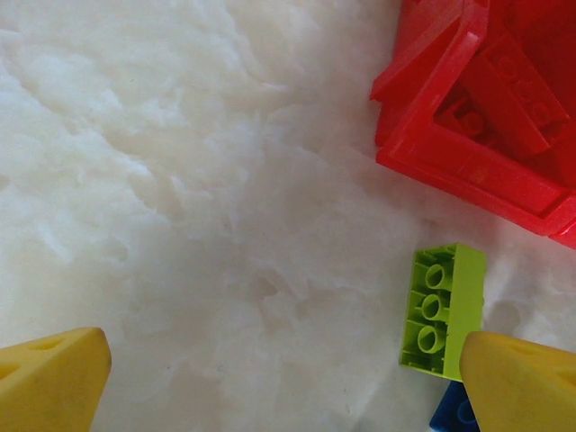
1. How much approach distance remains between the fingertips and the containers at (468, 166) in cm? Number only. Don't guess: give missing if it isn't shown.
9.9
2. Is the yellow-green brick at (441, 308) to your left, gripper-wise? Return a boolean. Don't guess: give missing if it isn't shown.
False
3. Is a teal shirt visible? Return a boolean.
False
